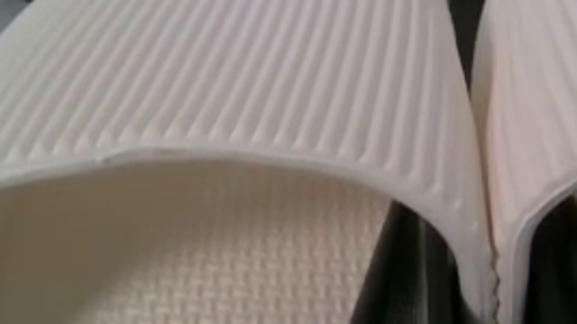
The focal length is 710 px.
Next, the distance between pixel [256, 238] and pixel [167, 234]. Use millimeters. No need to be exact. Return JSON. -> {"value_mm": 18}
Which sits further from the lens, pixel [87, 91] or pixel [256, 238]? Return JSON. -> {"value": "pixel [256, 238]"}
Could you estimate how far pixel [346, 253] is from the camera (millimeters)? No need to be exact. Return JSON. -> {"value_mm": 140}
